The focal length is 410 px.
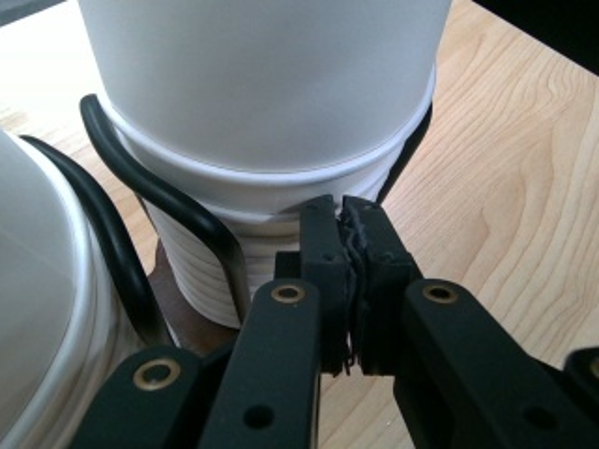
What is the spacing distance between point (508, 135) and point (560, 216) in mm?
71

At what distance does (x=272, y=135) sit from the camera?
3.00 inches

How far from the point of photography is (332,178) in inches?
3.44

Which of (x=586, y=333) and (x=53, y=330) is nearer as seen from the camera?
(x=53, y=330)

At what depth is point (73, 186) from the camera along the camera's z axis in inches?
3.59

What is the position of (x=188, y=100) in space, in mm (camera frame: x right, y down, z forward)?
(-22, -25, 81)

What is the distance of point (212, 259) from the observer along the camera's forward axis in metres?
0.117

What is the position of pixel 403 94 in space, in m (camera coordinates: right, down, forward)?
(0.024, -0.030, 0.093)

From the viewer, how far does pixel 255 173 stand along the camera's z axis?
3.23 inches

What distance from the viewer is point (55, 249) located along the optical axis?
0.240 ft

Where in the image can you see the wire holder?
[180,201]

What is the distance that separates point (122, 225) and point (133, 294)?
16 mm

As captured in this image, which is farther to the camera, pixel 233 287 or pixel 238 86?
pixel 233 287

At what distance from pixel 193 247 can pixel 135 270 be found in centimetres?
3.5

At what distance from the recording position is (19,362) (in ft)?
0.215

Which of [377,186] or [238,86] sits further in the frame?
[377,186]

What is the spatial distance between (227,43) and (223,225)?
0.038 metres

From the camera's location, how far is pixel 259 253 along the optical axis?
11.0cm
